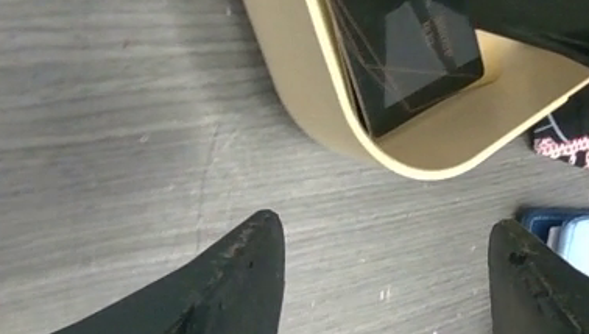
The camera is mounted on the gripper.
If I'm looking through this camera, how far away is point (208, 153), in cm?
Approximately 19.9 cm.

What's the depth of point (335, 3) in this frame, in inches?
Approximately 7.8 in.

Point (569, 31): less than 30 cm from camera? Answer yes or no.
Yes.

